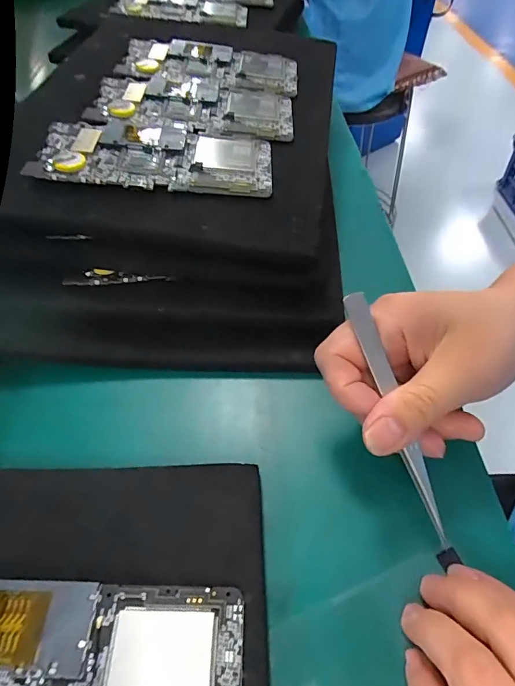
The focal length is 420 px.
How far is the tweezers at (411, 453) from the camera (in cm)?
19.9
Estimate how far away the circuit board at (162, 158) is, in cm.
28.4
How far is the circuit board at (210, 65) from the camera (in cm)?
37.6
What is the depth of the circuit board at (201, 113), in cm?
33.0
